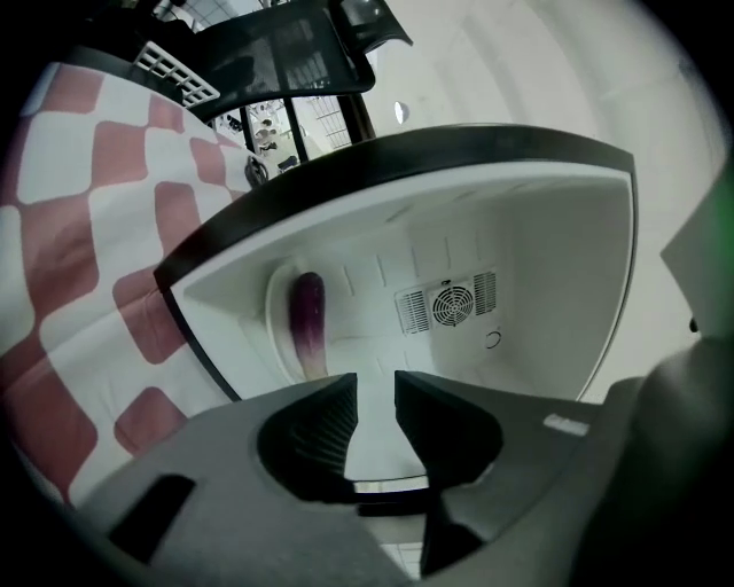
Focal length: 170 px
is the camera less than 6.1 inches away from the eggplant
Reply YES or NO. NO
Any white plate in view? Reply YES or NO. YES
